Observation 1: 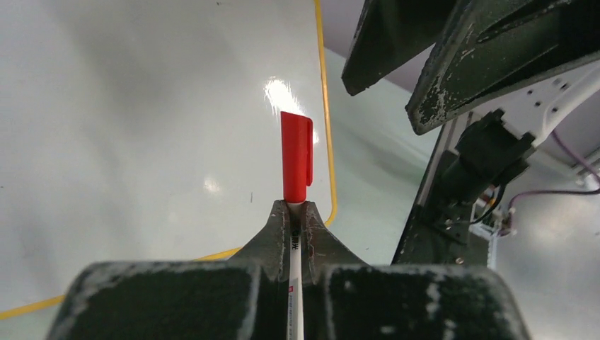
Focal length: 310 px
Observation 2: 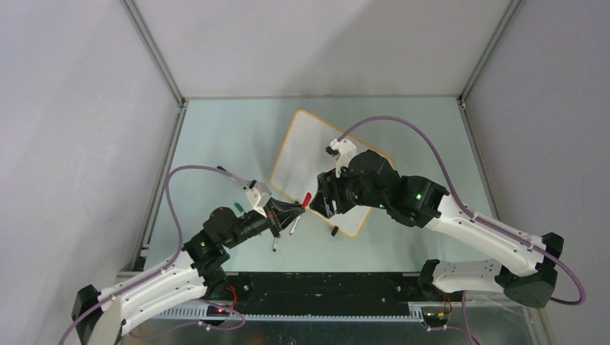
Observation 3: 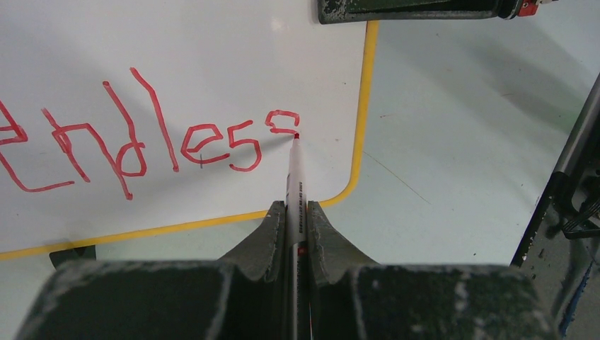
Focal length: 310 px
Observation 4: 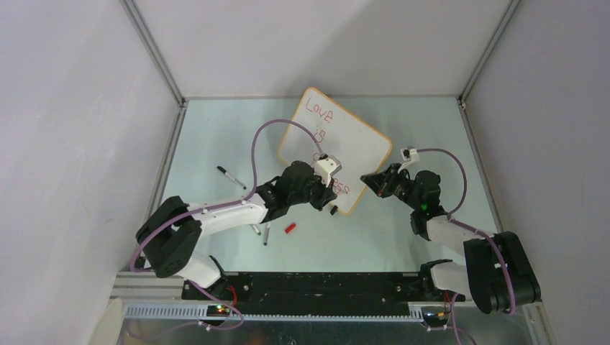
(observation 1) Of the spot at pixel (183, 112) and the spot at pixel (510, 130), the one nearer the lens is the spot at pixel (183, 112).
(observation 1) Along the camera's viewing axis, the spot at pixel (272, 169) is 33.3 cm out.
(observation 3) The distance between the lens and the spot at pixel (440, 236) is 26.9 cm.
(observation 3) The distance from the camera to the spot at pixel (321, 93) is 17.5 cm.
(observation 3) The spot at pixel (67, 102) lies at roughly 14.8 cm from the camera.
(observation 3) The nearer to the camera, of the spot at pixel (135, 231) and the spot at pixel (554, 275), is the spot at pixel (135, 231).
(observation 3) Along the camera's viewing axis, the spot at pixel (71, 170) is 17.0 cm out.
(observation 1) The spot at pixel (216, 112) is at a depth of 30.0 cm.
